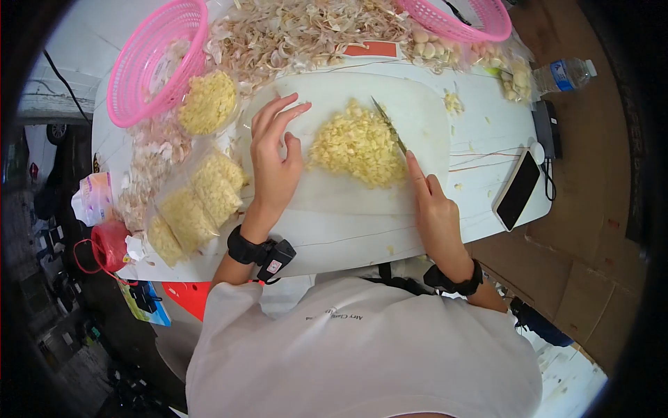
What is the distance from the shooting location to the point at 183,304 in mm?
602

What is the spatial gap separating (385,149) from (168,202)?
13.16 inches

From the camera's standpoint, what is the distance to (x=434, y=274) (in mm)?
302

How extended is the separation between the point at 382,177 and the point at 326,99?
0.140m

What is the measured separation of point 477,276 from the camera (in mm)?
250

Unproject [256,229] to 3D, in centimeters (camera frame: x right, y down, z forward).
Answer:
(-9.3, 2.6, 26.3)

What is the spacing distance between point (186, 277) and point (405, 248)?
415 millimetres

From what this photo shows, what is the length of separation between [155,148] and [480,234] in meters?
0.601

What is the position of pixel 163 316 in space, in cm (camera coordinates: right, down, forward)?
(-79.3, 51.6, 69.4)

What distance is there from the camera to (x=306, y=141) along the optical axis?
0.976 feet

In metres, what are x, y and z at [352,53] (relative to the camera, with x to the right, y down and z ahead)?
(0.037, -0.237, 0.260)

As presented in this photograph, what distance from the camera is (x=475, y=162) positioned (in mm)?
298

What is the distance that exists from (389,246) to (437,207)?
11.0 cm

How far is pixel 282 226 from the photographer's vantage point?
0.319m

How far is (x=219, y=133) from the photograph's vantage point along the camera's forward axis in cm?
27.5

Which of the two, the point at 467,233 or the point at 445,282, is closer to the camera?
the point at 445,282

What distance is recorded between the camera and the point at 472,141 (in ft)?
0.955

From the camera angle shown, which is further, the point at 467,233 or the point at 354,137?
the point at 467,233

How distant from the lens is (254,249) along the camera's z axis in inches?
10.78

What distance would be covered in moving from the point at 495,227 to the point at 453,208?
0.564 ft
